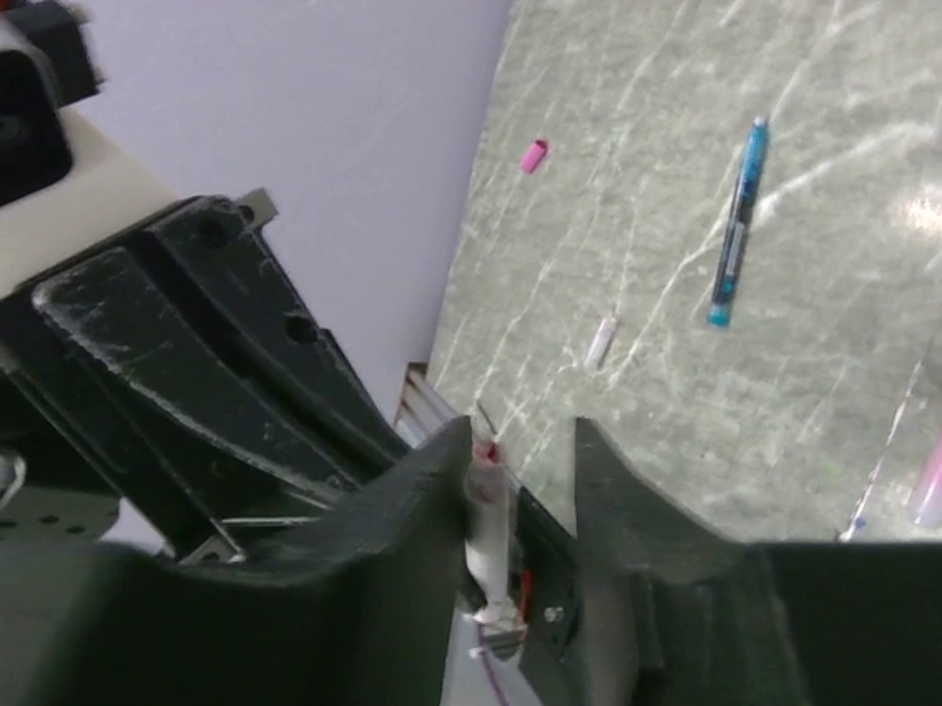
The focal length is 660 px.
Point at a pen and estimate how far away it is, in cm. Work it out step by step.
Position in the image: (748, 181)
Edges: (716, 326), (761, 118)
Apparent span = √((761 − 716)² + (326 − 118)²) = 213 px
Real span ≈ 12.1 cm
Depth = focal length × real span / apparent span = 660 × 12.1 / 213 = 37.5 cm
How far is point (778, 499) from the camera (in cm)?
34.3
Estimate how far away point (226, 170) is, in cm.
60.4
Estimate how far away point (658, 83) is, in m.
0.451
